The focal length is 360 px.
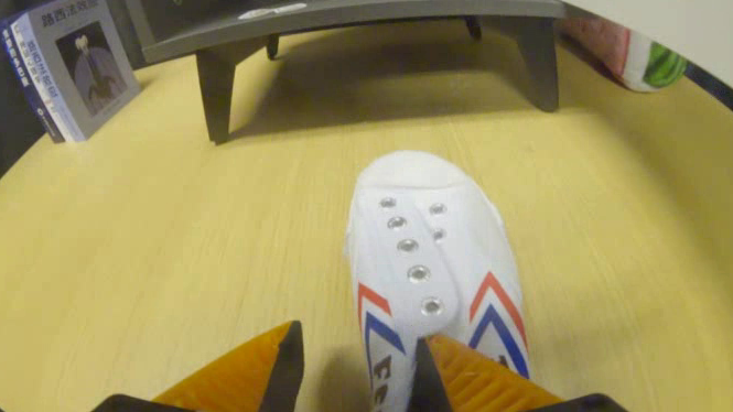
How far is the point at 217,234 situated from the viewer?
252mm

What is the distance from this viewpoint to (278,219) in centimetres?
25.5

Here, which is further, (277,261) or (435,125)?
(435,125)

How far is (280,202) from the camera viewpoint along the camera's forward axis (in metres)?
0.27

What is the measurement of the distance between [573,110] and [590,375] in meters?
0.29

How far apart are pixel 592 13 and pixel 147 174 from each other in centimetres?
43.9

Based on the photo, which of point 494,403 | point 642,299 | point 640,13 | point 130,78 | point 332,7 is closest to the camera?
point 494,403

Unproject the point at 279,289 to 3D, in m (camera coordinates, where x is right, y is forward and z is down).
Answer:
(-0.054, 0.213, 0.059)

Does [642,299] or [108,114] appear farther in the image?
[108,114]

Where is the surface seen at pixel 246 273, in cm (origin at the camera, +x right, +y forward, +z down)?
(-7.8, 22.4, 5.1)

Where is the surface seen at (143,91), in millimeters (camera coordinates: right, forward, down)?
(-388, 512, -222)

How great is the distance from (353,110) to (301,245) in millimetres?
182

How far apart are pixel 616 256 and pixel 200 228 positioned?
29.9 centimetres

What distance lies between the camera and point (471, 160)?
0.28 metres

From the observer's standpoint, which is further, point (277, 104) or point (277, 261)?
point (277, 104)

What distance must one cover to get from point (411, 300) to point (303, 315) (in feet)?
0.27

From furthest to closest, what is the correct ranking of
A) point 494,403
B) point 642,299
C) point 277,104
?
point 277,104, point 642,299, point 494,403

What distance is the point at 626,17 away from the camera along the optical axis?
0.14 m

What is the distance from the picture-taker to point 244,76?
0.46 metres

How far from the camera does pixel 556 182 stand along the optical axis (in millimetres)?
246

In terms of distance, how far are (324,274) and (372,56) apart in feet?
1.19

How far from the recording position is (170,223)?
266mm

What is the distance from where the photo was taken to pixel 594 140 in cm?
27.6
